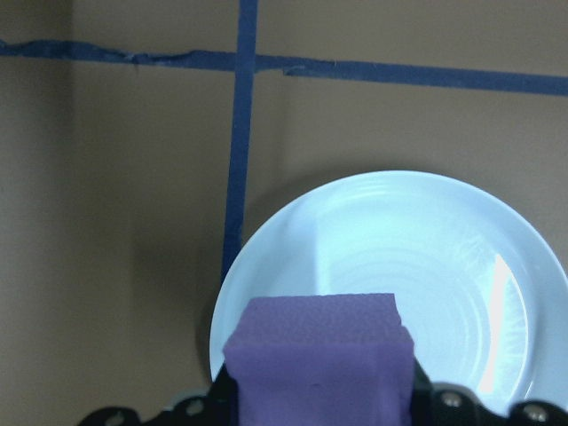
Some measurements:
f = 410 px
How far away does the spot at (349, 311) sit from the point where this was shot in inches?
approx. 5.6 in
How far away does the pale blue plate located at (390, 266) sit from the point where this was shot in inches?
approx. 8.9 in
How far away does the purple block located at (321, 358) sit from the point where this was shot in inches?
approx. 4.9 in
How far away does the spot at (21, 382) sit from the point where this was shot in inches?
approx. 9.4 in
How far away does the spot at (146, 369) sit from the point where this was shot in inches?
approx. 9.3 in
